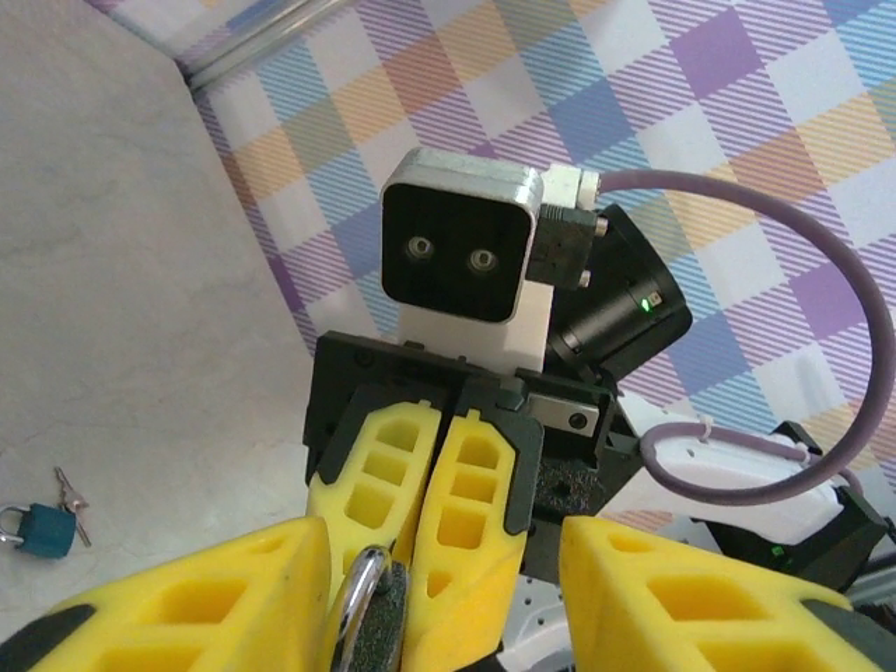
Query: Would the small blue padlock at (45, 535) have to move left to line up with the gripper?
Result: nope
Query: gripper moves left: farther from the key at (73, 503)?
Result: nope
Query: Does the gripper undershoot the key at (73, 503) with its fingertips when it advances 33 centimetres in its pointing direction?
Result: nope
